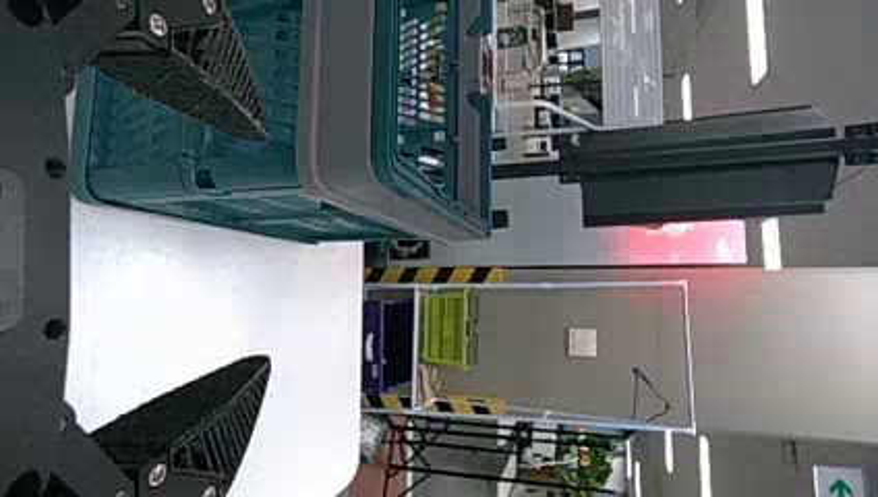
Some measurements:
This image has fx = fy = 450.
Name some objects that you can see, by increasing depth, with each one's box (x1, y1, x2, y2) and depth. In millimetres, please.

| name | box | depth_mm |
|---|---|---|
| teal plastic crate | [75, 0, 491, 242] | 310 |
| green plastic crate | [420, 290, 478, 371] | 1964 |
| dark blue plastic bin | [362, 300, 414, 393] | 2013 |

